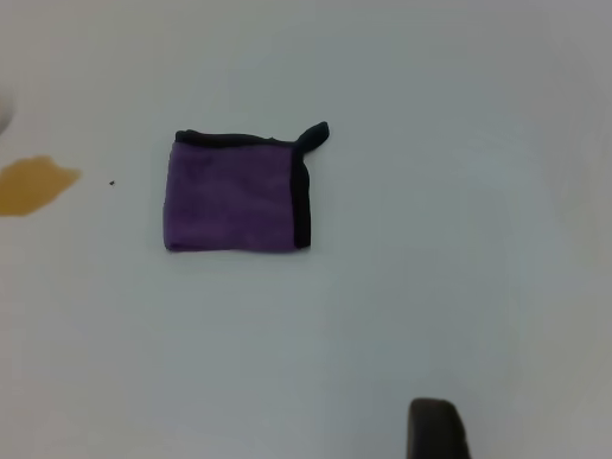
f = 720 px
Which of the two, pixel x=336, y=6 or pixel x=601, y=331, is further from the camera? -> pixel x=336, y=6
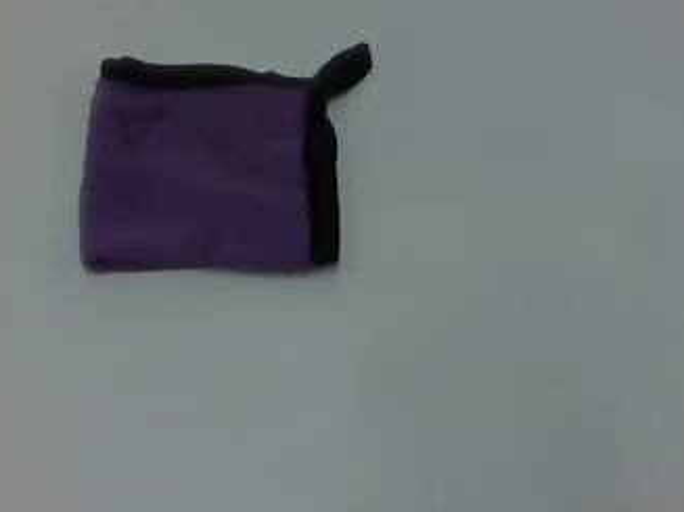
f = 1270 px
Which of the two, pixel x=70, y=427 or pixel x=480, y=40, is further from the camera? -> pixel x=480, y=40
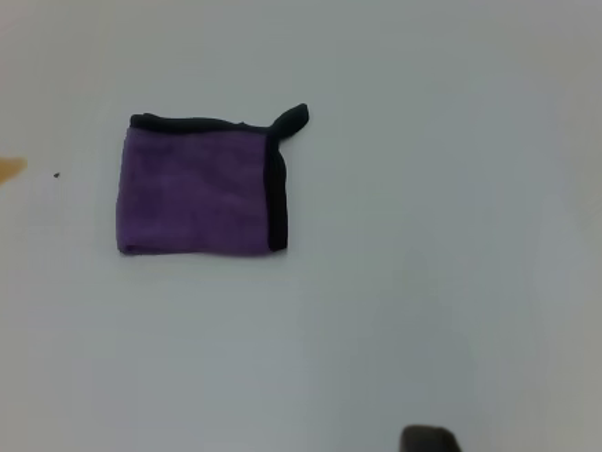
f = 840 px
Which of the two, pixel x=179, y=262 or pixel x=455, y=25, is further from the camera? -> pixel x=455, y=25
